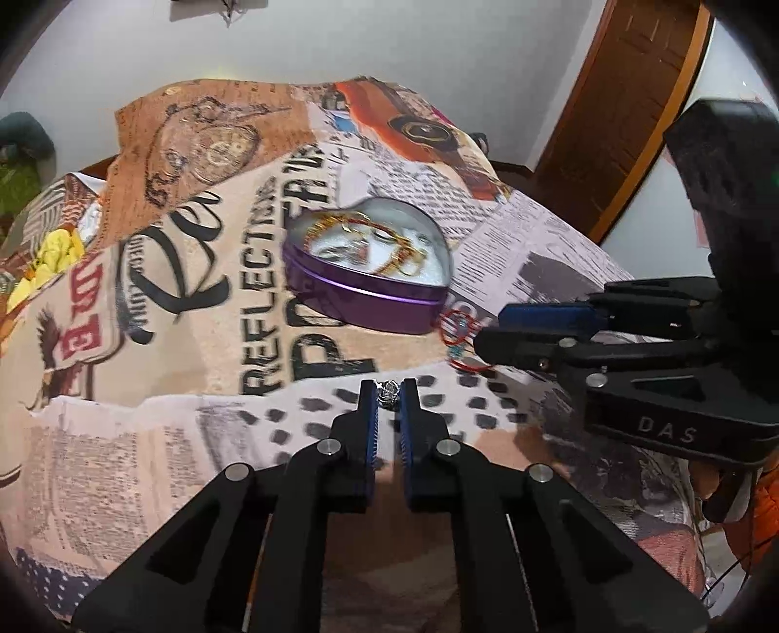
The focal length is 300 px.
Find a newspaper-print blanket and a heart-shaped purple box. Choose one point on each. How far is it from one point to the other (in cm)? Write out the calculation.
Newspaper-print blanket: at (176, 300), depth ≈ 17.0 cm
Heart-shaped purple box: at (355, 297), depth ≈ 15.1 cm
Gap in the image plane ≈ 13.1 cm
Depth gap = 17.0 - 15.1 = 1.9 cm
Distance = √(gap in the image plane² + depth gap²) = √(13.1² + 1.9²) = 13.2 cm
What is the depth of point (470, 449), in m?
0.078
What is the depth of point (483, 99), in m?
1.379
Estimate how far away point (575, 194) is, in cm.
159.7
